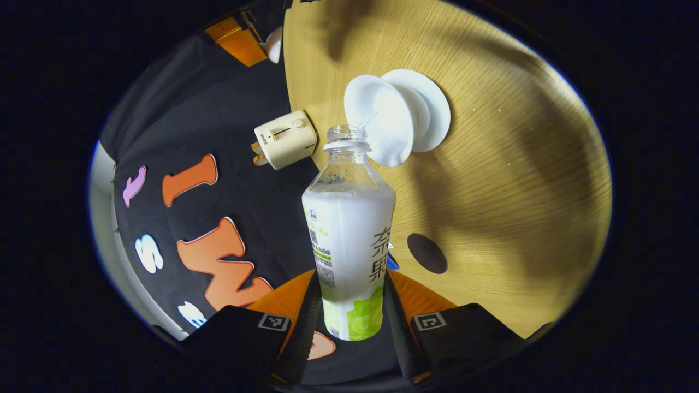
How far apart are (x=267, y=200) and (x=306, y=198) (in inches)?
20.99

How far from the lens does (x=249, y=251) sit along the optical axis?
0.485 meters

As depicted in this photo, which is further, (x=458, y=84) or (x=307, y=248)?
(x=307, y=248)

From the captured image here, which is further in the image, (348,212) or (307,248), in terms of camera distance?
(307,248)

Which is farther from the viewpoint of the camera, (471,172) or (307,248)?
(307,248)

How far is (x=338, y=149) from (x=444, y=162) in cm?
10.9

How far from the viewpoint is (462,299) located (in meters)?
0.189

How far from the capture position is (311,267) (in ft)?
1.753

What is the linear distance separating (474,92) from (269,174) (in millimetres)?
640

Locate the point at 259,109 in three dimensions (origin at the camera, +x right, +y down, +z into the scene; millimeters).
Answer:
(-428, -487, 646)

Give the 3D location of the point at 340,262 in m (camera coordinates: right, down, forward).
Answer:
(-0.005, 0.040, 0.094)

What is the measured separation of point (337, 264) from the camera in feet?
0.312

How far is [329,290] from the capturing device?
4.12 inches

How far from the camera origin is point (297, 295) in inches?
3.77

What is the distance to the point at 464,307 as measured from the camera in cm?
6.1

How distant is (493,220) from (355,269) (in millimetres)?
130

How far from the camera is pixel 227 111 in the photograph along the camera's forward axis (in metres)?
0.566
